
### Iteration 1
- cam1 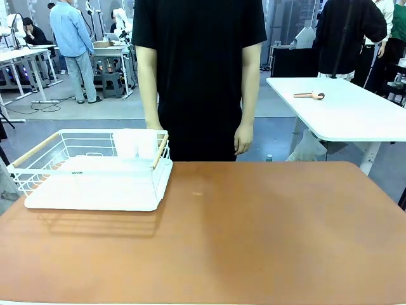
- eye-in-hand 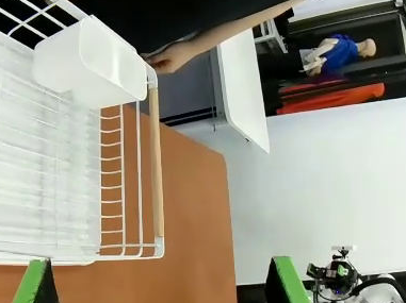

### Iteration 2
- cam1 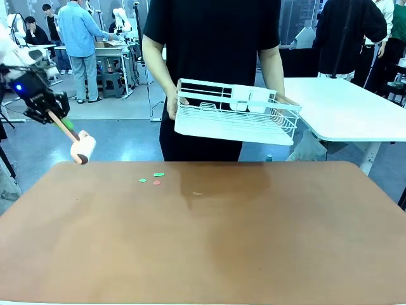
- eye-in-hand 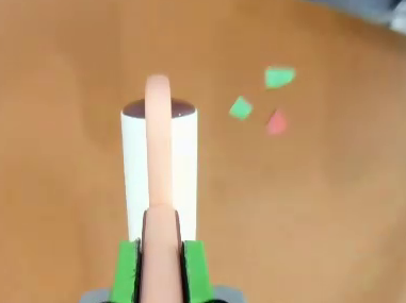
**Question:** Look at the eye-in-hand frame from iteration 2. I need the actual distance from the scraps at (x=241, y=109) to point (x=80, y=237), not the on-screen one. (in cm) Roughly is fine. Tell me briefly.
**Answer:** Just about 22 centimeters.

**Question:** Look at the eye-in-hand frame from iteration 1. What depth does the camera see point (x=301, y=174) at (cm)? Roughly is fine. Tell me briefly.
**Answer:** Roughly 195 centimeters.

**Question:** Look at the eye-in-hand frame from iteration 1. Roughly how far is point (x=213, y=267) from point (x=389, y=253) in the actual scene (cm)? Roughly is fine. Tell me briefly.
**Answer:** Roughly 114 centimeters.

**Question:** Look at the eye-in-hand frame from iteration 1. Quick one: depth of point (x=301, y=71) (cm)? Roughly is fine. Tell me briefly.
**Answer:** Roughly 368 centimeters from the viewpoint.

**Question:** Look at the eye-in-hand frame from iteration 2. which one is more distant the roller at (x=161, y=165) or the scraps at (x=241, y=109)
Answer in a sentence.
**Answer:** The scraps are further away.

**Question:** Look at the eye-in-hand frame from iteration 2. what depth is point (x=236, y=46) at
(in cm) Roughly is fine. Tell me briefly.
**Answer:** Somewhere near 41 centimeters.

